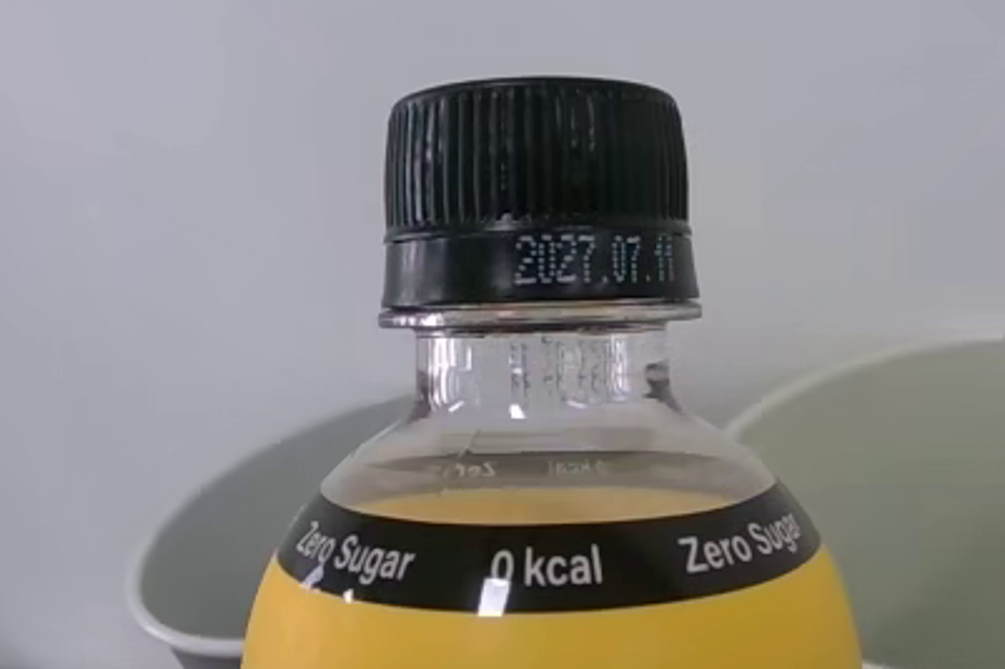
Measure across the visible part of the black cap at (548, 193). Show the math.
Actual size ≈ 3.2 cm
Edge pixels: (388, 199), (686, 188)
Size in pixels = √((686 − 388)² + (199 − 188)²) = 298 px
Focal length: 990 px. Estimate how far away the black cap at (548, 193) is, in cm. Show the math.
Distance from the camera = focal length × actual size / size in pixels = 990 × 3.2 / 298 = 10.6 cm
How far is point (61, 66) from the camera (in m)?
0.442
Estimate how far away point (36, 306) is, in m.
0.519
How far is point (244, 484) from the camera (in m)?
0.449
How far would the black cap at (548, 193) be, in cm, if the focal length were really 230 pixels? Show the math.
Distance from the camera = focal length × actual size / size in pixels = 230 × 3.2 / 298 = 2.5 cm
